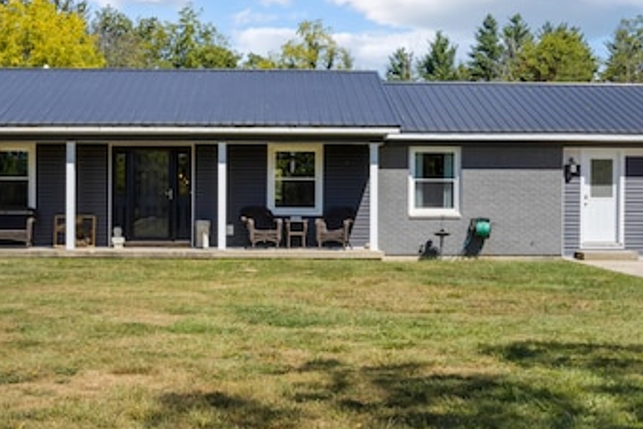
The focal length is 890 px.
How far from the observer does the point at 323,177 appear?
19.3 meters

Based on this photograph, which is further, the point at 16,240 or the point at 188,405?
the point at 16,240

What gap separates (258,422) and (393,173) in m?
14.4

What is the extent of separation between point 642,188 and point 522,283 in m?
7.63

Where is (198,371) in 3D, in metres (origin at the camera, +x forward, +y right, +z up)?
(6.86, -0.96, -1.21)

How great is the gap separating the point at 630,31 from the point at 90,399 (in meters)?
67.6

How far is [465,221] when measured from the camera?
19589 millimetres

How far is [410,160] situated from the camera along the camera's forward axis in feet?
64.2

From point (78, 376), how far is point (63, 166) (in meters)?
13.4

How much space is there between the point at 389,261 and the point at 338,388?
12.0 metres

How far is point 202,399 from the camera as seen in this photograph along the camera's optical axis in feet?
19.5

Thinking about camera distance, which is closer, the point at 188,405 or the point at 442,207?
the point at 188,405

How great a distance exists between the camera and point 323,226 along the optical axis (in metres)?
18.5

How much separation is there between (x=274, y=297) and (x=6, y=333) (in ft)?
13.5

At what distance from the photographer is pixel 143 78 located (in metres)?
21.4

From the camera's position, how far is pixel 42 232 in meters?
19.1

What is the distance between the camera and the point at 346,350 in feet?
26.0

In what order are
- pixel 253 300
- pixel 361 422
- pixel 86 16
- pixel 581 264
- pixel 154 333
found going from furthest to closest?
pixel 86 16 → pixel 581 264 → pixel 253 300 → pixel 154 333 → pixel 361 422

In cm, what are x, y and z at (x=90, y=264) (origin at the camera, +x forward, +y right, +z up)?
(1603, -423, -92)

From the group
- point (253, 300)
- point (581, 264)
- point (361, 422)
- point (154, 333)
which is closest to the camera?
point (361, 422)

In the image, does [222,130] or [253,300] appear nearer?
[253,300]

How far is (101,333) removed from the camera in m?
8.58

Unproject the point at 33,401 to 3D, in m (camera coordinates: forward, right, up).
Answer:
(5.81, -1.91, -1.24)
